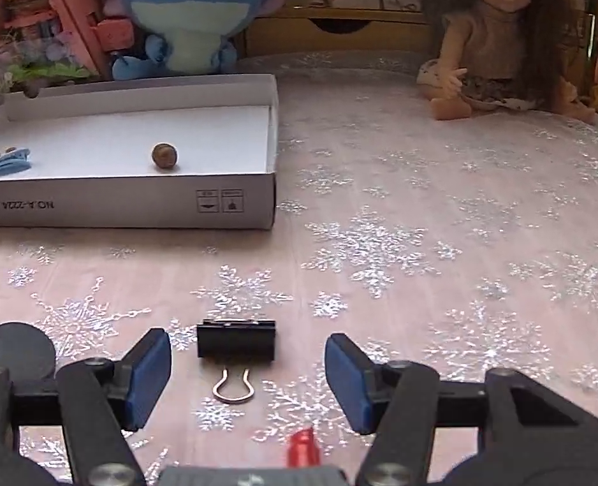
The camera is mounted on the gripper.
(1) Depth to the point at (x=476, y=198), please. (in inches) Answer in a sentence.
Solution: The point at (x=476, y=198) has a depth from the camera of 12.5in.
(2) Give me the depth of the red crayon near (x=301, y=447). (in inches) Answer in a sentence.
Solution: The range from the camera to the red crayon near (x=301, y=447) is 6.1in.
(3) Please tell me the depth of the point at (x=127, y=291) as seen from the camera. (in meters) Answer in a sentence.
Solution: The distance between the lens and the point at (x=127, y=291) is 0.227m.
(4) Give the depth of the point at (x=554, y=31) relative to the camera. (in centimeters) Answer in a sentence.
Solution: The point at (x=554, y=31) appears at a camera distance of 43.5cm.
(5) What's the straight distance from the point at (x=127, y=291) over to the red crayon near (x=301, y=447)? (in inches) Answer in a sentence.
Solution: The distance from the point at (x=127, y=291) to the red crayon near (x=301, y=447) is 4.8in.
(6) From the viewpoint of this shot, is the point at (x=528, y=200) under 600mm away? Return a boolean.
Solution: true
